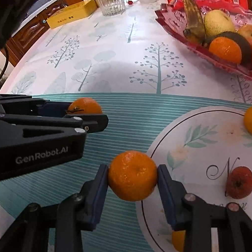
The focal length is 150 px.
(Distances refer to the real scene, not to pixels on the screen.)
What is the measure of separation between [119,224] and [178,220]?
10.0cm

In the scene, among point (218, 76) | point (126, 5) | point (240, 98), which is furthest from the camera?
point (126, 5)

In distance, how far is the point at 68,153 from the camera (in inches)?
3.21

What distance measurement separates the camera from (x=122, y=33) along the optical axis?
29.8 cm

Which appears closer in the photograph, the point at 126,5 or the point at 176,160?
the point at 176,160

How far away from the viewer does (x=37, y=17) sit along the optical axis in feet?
3.270

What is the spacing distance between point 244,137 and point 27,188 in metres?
0.311

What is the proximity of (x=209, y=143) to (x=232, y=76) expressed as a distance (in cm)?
12.7

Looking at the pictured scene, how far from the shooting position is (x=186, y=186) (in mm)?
141

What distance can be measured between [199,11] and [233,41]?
119 mm

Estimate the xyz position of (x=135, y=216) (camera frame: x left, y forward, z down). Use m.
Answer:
(-0.009, 0.139, 0.096)

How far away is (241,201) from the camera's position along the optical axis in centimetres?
11.5

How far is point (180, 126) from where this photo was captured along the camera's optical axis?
0.173 meters

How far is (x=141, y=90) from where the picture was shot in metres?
0.209

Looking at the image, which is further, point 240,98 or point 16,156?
point 240,98

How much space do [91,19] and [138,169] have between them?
0.496 m

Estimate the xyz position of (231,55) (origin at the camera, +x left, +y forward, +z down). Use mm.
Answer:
(-123, 133, -85)

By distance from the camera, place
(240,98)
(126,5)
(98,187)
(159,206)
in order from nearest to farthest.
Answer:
(98,187) → (159,206) → (240,98) → (126,5)

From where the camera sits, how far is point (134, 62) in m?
0.240

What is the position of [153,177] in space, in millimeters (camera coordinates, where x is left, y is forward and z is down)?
(-21, 108, 39)

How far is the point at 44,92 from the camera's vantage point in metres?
0.264

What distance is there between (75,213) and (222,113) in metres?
0.191

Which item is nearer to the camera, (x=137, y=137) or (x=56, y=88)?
(x=137, y=137)
